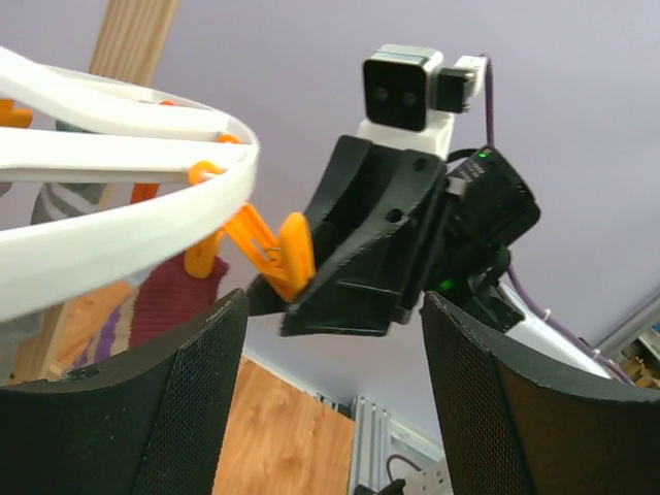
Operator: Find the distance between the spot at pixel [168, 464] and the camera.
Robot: 8.1 cm
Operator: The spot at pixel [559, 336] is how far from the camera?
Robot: 40.2 cm
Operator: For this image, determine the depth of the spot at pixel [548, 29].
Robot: 57.4 cm
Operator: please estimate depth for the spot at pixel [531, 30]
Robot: 57.7 cm
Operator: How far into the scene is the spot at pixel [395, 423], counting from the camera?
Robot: 90.0 cm
